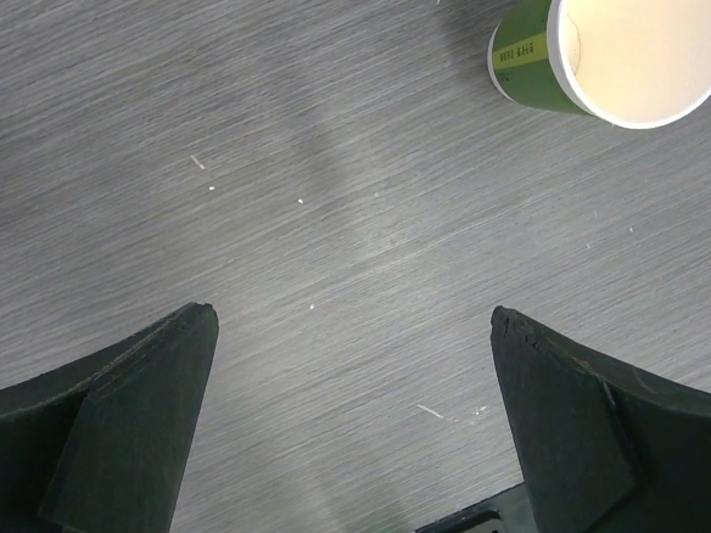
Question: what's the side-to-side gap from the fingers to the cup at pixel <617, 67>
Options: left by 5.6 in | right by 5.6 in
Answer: right by 5.6 in

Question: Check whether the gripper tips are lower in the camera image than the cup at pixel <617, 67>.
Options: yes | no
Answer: yes

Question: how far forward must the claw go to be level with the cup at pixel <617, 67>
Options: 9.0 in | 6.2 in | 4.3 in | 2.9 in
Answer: 6.2 in

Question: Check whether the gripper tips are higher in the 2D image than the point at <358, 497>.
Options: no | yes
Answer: yes

